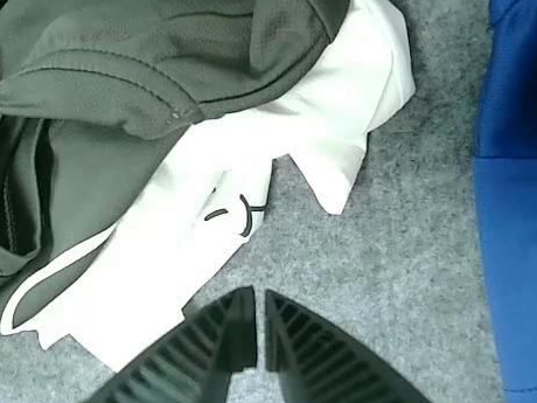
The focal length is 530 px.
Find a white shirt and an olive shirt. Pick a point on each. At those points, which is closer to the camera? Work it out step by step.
White shirt: pixel (252, 175), depth ≈ 20.7 cm
Olive shirt: pixel (91, 61), depth ≈ 17.1 cm
Depths: 17.1 < 20.7
Closer to the camera: olive shirt
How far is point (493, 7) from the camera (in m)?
0.187
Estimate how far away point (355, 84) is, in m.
0.181
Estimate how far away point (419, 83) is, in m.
0.203
